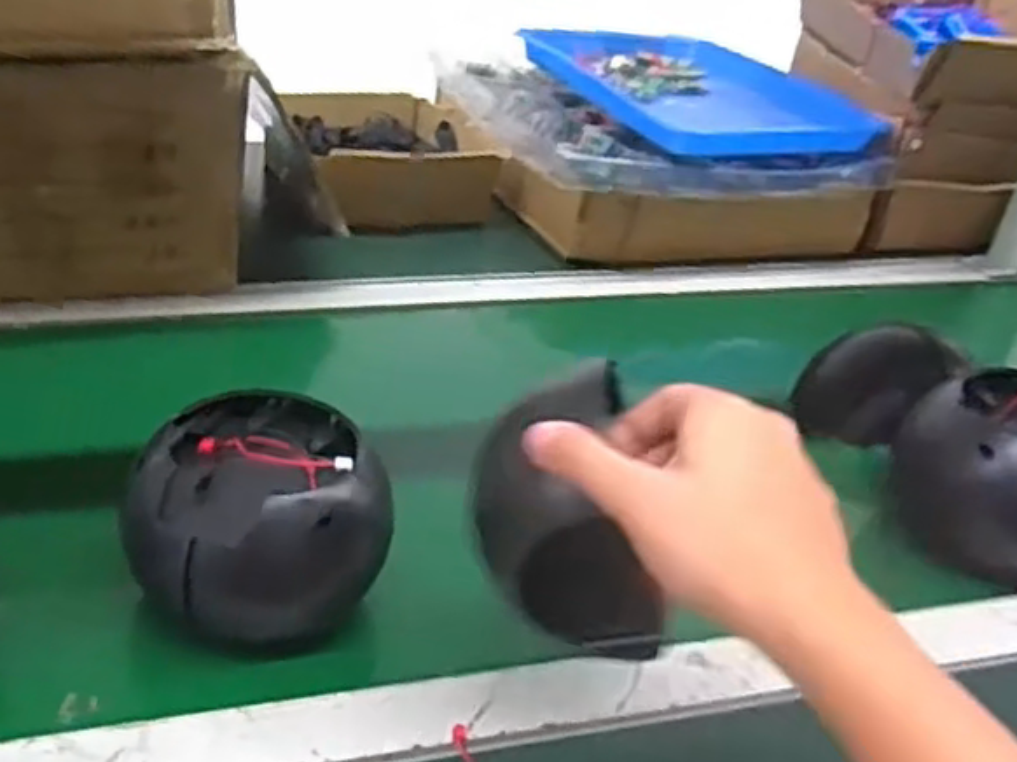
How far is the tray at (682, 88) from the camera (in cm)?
109.3
